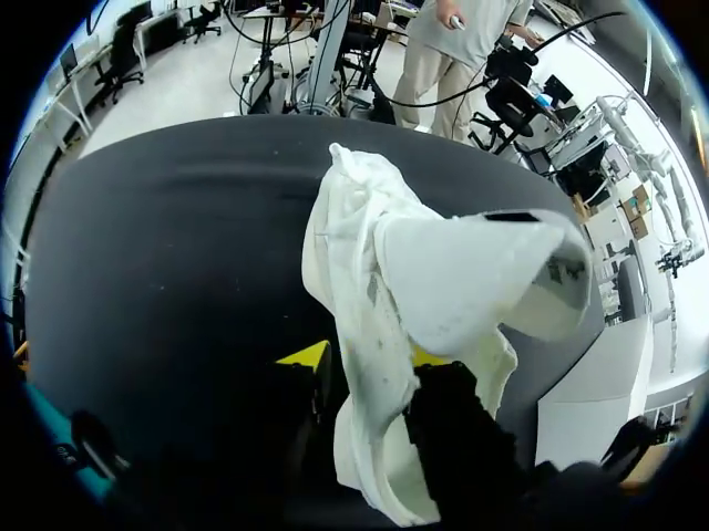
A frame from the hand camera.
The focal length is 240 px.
Prompt: Measure the straight-line distance from the spot at x=348, y=145 to the spot at x=261, y=154. (Unit: inches) Number only.
Response: 3.9

Prompt: For this image, determine the depth of the spot at x=261, y=154. (Unit: inches) Number only.
Response: 8.4

Prompt: Please tell me the depth of the spot at x=407, y=179 as seen from the camera. (Unit: inches) Number only.
Response: 9.9

Prompt: What depth would a depth sensor at the camera report for the spot at x=178, y=154? (Unit: inches) Number only.
Response: 7.4

Prompt: Work out which of the spot at x=209, y=375 and the spot at x=523, y=139 is closer to the camera.
Response: spot at x=209, y=375

Prompt: Guess how far the spot at x=348, y=145 is from the lens. (Unit: inches) Number only.
Response: 9.8

Prompt: What is the distance between the camera and the spot at x=227, y=238? (Unit: inches) Number only.
Response: 6.9

